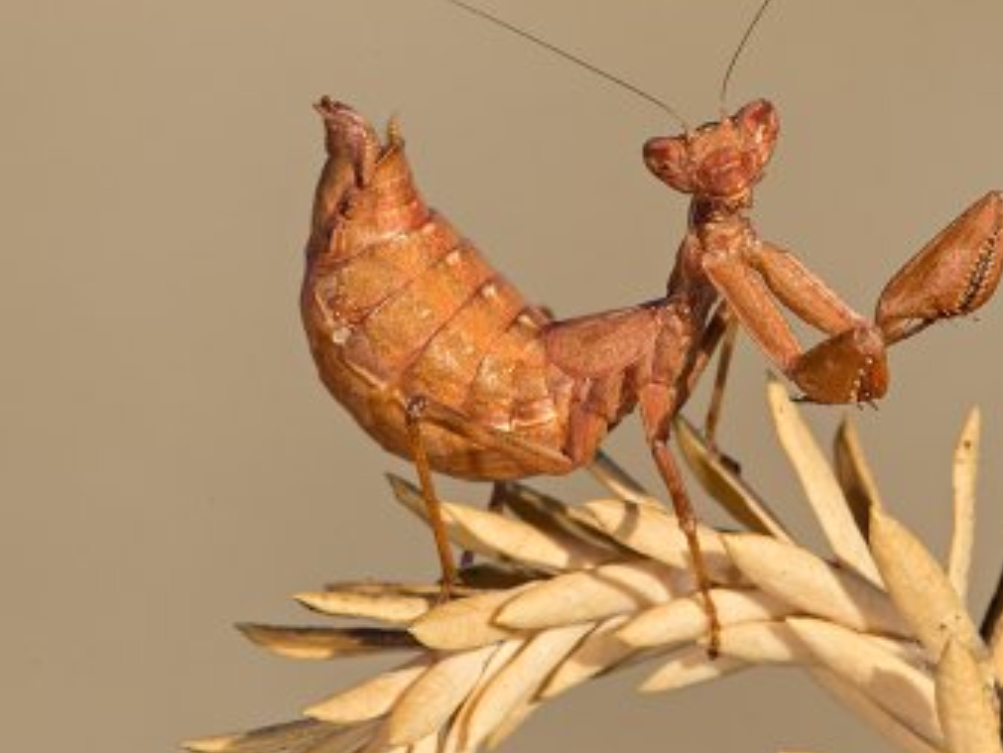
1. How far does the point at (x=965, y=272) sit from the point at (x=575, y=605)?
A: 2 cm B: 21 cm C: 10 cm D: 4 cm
A
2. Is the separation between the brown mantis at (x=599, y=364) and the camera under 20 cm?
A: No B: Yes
B
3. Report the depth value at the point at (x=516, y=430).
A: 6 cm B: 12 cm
B
